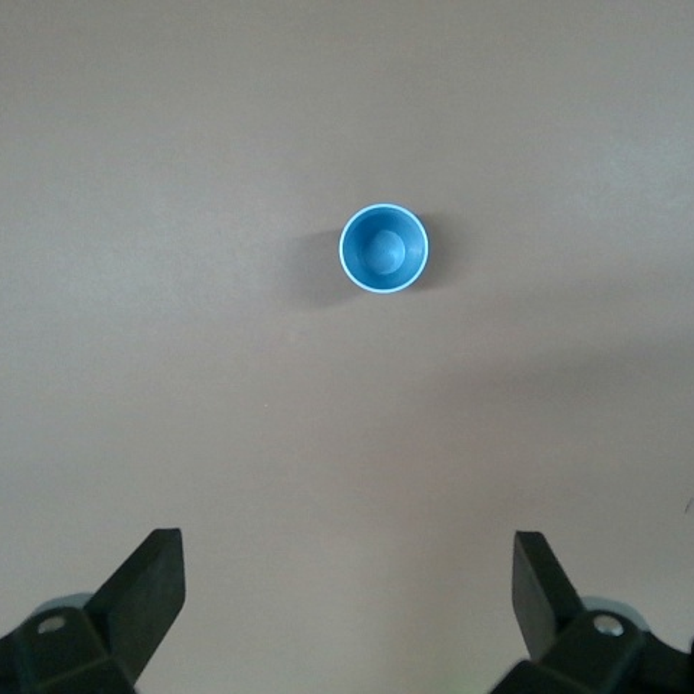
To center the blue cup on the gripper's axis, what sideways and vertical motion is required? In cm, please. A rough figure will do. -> right by 1 centimeter, then up by 14 centimeters
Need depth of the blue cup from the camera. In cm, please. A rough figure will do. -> approx. 57 centimeters
